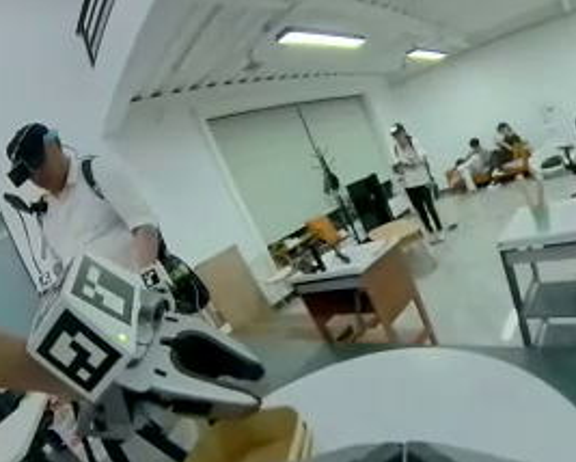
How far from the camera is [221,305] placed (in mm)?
3842

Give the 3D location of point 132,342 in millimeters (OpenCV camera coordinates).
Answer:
(-116, 75, 234)

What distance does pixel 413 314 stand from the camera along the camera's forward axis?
7.398 ft

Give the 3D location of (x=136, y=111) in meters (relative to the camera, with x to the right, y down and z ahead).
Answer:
(-1.745, -1.344, 3.791)

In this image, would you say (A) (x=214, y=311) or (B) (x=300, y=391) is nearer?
(B) (x=300, y=391)

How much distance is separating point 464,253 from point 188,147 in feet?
11.100

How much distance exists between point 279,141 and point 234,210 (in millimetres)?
1324

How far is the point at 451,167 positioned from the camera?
535.5 cm

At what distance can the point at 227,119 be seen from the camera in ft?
14.787

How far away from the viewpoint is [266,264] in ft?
14.277

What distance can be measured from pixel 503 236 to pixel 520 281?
1.344 m

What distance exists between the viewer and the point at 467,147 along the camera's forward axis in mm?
5008

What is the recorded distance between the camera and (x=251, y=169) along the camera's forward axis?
4582 millimetres

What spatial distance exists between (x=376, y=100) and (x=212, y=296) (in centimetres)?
453.3

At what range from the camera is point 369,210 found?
5.291 metres

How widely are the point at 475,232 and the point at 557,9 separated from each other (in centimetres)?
375.7

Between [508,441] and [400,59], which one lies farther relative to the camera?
[400,59]

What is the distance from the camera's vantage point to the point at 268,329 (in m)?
3.067

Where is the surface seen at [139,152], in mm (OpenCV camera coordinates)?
(-1662, -871, 3753)

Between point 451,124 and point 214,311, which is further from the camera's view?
point 451,124

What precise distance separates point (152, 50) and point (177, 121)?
1.646m

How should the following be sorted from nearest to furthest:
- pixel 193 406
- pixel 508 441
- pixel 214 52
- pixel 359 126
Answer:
pixel 508 441 → pixel 193 406 → pixel 214 52 → pixel 359 126

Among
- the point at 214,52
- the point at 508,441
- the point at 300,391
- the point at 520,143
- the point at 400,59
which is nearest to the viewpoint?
the point at 508,441
